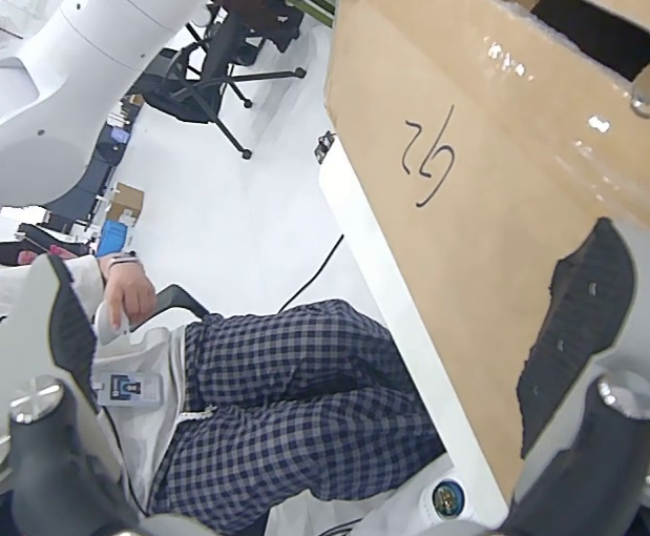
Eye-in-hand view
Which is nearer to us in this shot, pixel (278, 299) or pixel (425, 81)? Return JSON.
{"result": "pixel (425, 81)"}

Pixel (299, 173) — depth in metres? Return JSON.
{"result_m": 2.07}

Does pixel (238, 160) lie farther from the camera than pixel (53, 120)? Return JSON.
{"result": true}

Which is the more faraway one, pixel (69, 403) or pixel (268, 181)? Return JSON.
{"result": "pixel (268, 181)"}

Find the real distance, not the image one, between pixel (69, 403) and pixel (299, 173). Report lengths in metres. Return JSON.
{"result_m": 2.03}

